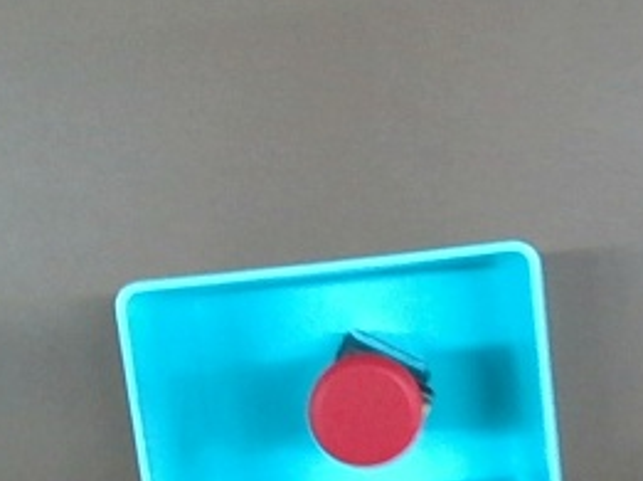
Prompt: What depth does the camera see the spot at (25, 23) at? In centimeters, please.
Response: approximately 40.6 centimeters

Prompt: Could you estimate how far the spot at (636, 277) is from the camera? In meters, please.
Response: approximately 0.385 meters

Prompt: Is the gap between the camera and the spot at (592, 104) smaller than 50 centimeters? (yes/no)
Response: yes

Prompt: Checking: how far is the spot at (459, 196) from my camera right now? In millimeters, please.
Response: approximately 391 millimeters

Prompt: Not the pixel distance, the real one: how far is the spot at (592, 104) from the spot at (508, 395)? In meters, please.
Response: approximately 0.124 meters

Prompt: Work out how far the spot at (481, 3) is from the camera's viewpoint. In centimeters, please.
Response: approximately 38.7 centimeters

